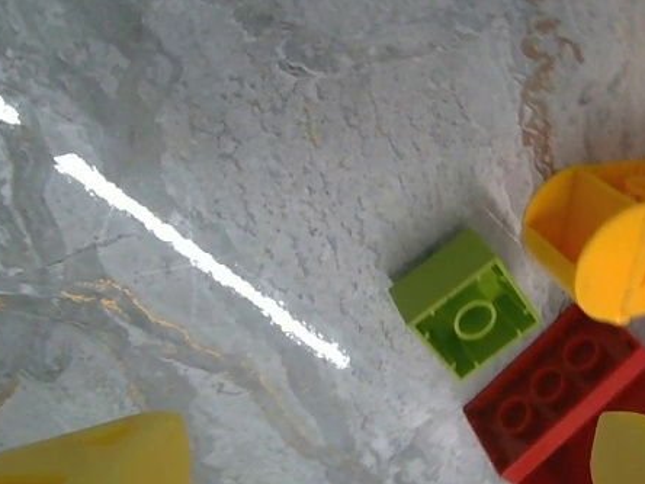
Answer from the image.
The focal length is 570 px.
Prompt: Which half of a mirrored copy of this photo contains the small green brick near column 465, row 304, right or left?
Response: Left.

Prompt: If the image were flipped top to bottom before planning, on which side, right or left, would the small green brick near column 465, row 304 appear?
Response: Right.

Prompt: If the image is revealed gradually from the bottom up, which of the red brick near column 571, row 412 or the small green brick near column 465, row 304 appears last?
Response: The small green brick.

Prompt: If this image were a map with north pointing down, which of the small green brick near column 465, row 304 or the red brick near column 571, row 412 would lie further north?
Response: The red brick.

